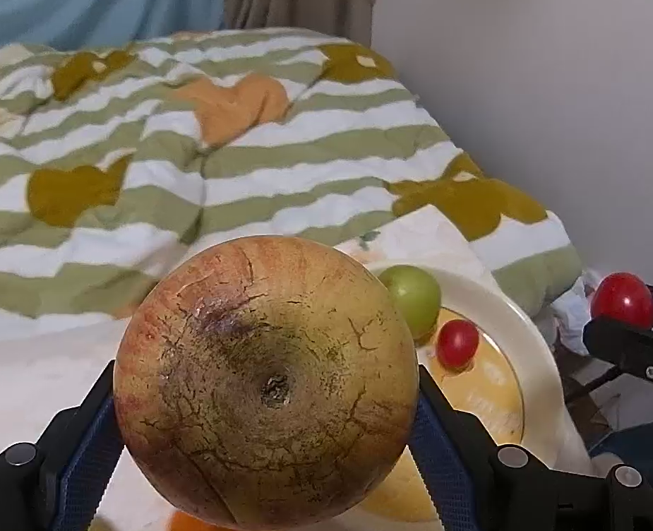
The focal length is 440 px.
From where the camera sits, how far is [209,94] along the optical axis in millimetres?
759

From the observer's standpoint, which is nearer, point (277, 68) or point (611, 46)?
point (611, 46)

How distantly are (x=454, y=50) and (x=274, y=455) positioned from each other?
41.71 inches

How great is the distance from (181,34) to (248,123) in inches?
20.02

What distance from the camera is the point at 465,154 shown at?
28.13 inches

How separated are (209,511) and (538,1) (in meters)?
0.909

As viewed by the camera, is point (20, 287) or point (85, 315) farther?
point (20, 287)

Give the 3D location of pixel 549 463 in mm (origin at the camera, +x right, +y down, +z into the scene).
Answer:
(144, 123, 228)

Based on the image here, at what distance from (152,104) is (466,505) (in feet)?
2.750

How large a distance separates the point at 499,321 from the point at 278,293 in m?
0.270

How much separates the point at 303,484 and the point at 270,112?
80.3 cm

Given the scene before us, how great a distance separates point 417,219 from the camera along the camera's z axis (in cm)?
38.4

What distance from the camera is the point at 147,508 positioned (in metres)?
0.214

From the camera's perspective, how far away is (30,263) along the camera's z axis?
1.702 feet

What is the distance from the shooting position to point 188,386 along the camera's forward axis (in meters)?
0.075

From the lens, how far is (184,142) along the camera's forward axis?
655 mm

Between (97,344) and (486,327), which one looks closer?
(97,344)

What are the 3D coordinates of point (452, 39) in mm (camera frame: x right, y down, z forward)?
(318, -532, 914)

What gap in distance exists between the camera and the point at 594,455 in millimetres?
520

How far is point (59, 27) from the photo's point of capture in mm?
1013

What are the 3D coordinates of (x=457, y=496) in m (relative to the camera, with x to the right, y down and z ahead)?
(0.027, 0.045, 0.075)

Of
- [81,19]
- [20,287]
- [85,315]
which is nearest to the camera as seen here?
[85,315]

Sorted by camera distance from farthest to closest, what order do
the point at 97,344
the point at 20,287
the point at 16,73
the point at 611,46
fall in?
the point at 16,73 → the point at 611,46 → the point at 20,287 → the point at 97,344
